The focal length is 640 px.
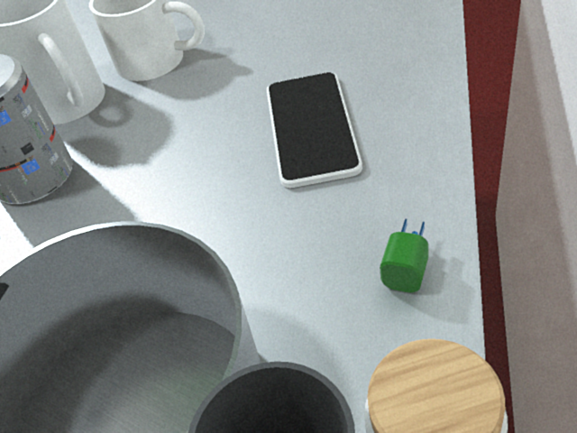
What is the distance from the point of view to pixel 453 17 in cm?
66.3

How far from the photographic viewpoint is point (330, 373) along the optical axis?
41.1cm

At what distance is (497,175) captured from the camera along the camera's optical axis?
1459 mm

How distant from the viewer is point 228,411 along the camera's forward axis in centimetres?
29.8

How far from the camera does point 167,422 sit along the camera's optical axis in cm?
40.2

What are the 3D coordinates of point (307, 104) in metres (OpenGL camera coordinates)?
(0.018, 0.103, -0.589)

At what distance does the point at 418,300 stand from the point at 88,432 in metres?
0.231

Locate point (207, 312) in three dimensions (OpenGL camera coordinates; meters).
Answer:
(-0.055, -0.066, -0.443)

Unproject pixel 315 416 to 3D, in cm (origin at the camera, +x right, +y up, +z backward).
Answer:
(1.3, -9.7, -31.0)

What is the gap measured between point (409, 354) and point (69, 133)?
1.485ft

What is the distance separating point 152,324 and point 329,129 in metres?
0.227

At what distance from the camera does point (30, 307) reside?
0.409 m

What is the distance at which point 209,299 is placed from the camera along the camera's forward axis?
0.424 meters

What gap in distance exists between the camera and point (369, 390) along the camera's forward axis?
28.7cm

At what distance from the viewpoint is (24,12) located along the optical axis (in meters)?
0.631

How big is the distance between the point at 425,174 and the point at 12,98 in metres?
0.331

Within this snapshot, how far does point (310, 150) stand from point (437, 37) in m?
0.205

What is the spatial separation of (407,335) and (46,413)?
0.240 m
